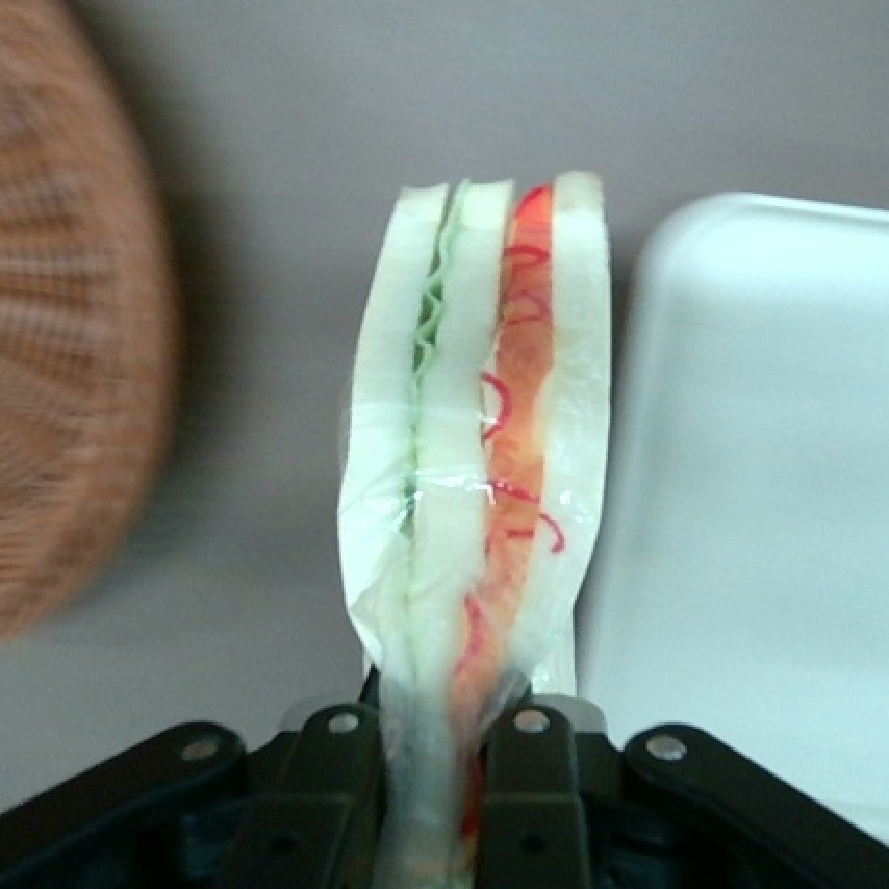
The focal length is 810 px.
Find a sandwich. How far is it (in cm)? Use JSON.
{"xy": [475, 494], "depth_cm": 13.3}
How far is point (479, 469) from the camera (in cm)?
13.5
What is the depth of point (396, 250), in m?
0.166
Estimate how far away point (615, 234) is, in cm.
28.5
